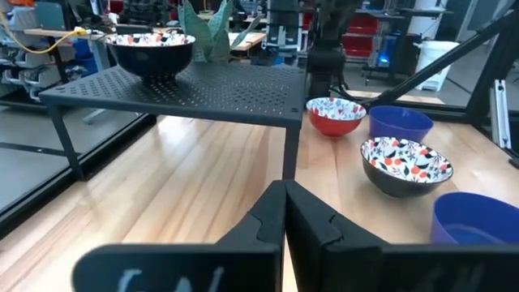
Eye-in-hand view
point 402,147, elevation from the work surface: 4.6 centimeters
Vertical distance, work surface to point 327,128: 2.9 centimeters
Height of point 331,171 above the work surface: 0.0 centimeters
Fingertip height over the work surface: 18.0 centimeters
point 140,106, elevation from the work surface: 13.1 centimeters
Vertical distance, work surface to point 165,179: 0.0 centimeters
